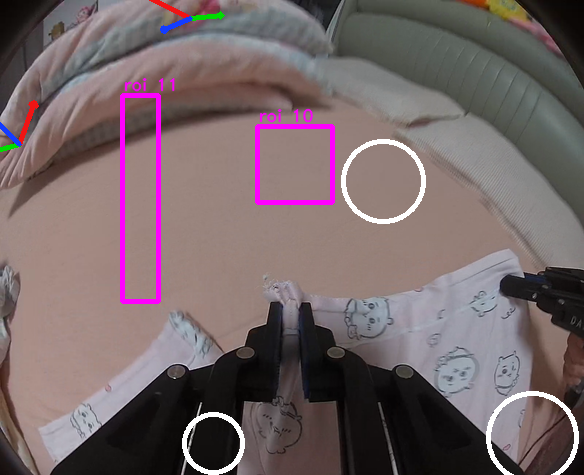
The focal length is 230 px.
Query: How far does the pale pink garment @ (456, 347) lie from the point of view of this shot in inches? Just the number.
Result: 5.3
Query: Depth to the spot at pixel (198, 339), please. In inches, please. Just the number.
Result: 6.1
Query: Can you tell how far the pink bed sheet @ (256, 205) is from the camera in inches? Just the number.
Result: 9.7
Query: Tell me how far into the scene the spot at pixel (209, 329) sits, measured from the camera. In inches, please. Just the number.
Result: 6.5
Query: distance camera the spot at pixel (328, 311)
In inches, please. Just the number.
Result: 5.9
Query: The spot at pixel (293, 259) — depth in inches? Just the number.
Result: 8.2
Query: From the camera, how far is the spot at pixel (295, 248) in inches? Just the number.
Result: 8.5
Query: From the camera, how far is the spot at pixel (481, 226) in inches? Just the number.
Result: 10.4
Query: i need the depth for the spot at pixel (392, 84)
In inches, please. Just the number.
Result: 20.5
